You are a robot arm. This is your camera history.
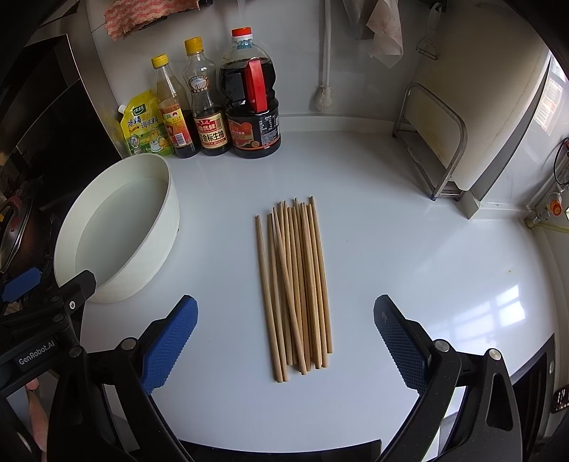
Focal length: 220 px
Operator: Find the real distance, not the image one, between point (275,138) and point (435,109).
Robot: 32.4 cm.
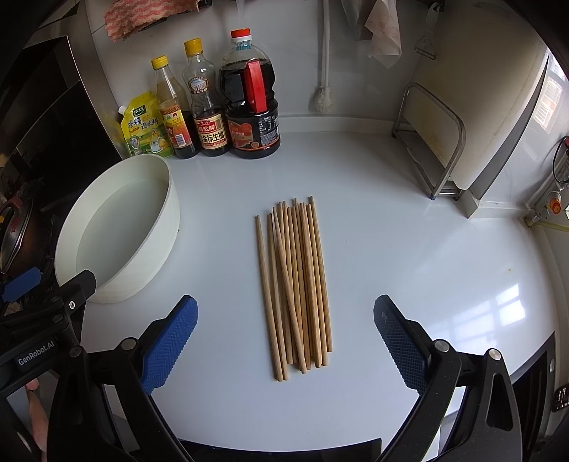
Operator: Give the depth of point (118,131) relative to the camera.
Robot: 35.8 cm.
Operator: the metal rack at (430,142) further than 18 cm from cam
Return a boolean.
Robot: True
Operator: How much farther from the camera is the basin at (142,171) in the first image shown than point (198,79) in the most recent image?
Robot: 8.6 cm.
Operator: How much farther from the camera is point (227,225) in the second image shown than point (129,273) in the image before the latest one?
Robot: 11.4 cm.
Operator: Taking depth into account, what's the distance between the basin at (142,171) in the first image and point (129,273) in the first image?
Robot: 25.0 cm.
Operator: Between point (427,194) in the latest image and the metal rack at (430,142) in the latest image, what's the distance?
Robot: 10.7 cm.
